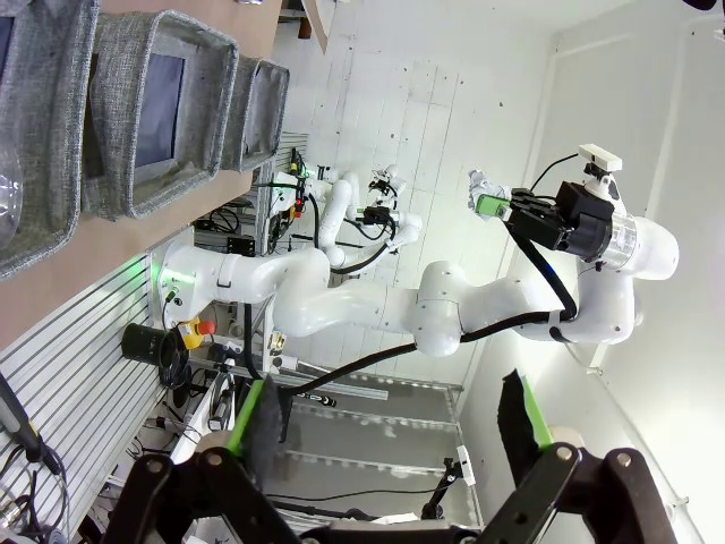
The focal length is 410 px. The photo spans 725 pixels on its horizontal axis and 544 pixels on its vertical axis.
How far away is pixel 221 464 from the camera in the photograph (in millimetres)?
92

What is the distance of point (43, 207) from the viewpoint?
0.269m

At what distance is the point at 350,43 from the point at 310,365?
295.3 centimetres

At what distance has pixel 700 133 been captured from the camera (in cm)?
136.3

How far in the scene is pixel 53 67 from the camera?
236 millimetres

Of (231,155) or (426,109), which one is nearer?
(231,155)

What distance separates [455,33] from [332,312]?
125.44 inches

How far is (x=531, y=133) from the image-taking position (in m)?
3.325

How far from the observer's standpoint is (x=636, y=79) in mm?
1865

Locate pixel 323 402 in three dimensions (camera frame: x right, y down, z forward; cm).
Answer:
(-42.0, 120.1, 381.4)

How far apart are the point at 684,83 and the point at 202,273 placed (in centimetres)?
226.2

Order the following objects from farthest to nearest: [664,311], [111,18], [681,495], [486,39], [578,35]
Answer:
[486,39] > [578,35] > [664,311] > [681,495] > [111,18]

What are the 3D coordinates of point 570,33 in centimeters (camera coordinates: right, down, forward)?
(169.8, -204.1, 270.8)

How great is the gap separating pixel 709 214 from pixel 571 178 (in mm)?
1400

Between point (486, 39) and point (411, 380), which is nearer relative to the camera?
point (486, 39)

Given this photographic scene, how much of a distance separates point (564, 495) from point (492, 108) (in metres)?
3.686

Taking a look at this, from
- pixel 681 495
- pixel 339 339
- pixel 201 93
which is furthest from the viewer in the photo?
pixel 339 339

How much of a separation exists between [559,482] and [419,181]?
3.591 metres

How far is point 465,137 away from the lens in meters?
3.385

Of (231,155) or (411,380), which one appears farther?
(411,380)

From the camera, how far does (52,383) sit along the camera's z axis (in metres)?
0.509

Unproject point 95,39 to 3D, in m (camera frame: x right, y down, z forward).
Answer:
(-0.261, -0.229, 0.283)

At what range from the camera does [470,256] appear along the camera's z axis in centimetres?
377.5
